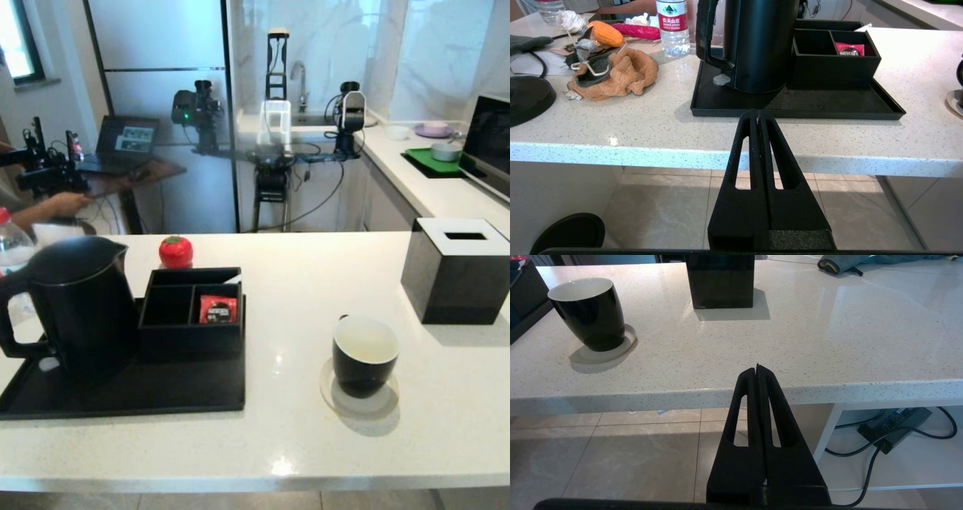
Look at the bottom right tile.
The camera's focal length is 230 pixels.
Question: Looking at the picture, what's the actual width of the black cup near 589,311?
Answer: 8.4 centimeters

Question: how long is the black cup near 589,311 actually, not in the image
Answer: 11.8 centimeters

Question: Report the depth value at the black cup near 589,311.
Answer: 32.2 centimeters

